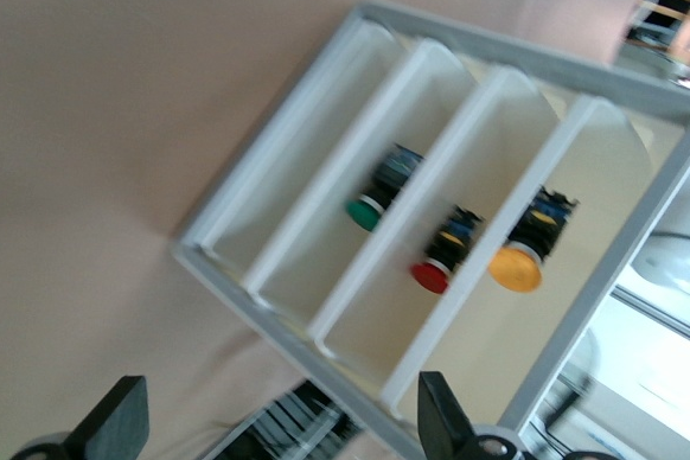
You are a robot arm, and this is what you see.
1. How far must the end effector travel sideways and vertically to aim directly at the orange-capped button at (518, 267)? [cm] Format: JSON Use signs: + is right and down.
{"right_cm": 14.7, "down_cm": -1.1}
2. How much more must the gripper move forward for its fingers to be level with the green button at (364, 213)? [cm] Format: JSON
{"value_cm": 23.9}
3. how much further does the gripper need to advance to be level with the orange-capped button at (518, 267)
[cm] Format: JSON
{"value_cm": 14.4}
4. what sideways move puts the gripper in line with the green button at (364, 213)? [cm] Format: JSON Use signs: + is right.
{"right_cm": 5.3}
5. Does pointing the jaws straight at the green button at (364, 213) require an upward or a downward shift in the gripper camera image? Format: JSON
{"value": "up"}
